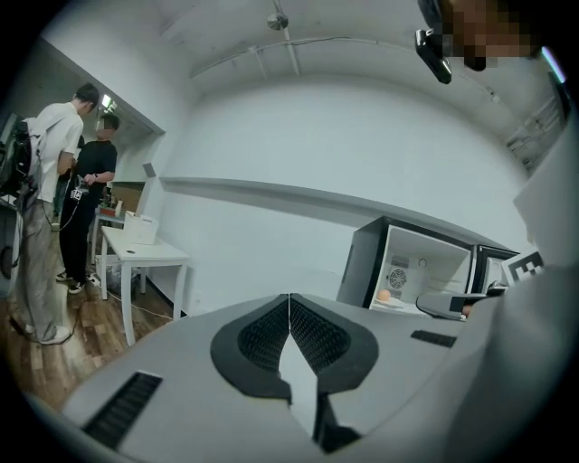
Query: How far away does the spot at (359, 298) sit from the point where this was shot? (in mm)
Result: 352
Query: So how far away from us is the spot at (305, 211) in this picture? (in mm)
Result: 986
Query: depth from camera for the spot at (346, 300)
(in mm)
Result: 466
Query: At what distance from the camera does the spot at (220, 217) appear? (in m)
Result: 1.16
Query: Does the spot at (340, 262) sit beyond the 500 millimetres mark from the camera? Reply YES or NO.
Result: YES.
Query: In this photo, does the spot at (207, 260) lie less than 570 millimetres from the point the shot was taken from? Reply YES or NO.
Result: NO.
